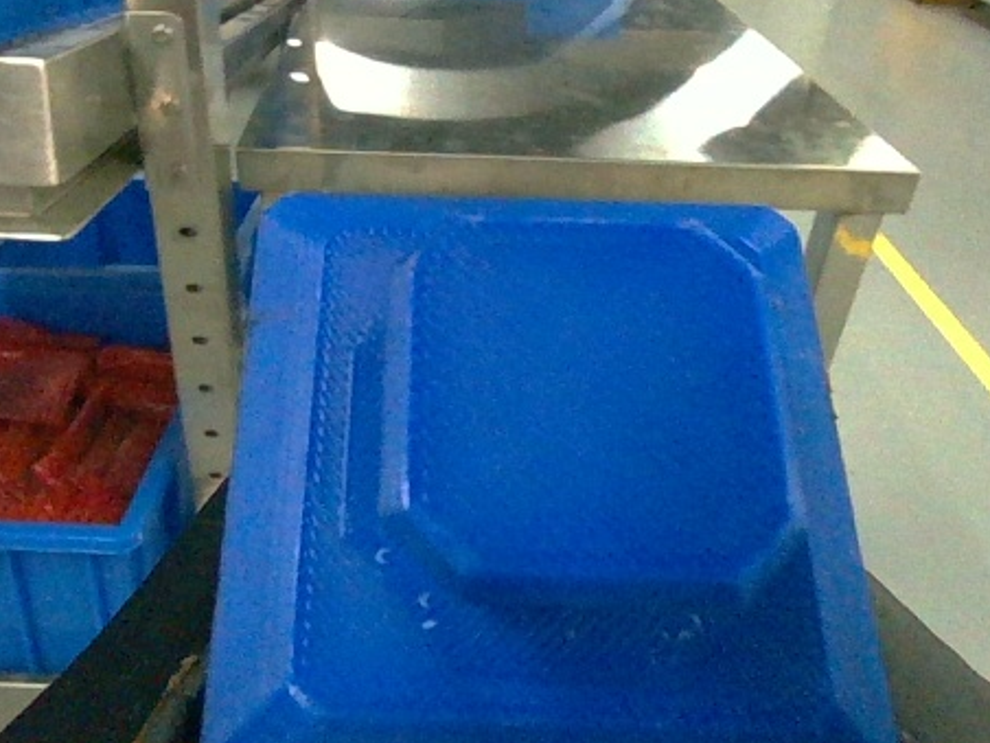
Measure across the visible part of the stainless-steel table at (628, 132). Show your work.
Real size ≈ 62.6 cm
Edge pixels: (289, 35), (902, 212)
Size in the image = √((902 - 289)² + (212 - 35)²) = 638 px
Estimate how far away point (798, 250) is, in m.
0.070
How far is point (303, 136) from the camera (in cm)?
72.0
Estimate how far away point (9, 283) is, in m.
1.114
